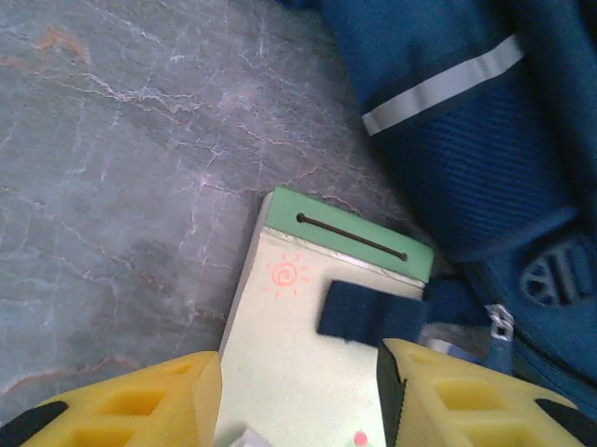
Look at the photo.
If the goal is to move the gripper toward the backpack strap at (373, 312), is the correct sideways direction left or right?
right
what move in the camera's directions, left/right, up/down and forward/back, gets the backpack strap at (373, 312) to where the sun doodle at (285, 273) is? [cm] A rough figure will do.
4 to the left, then 2 up, then 0 back
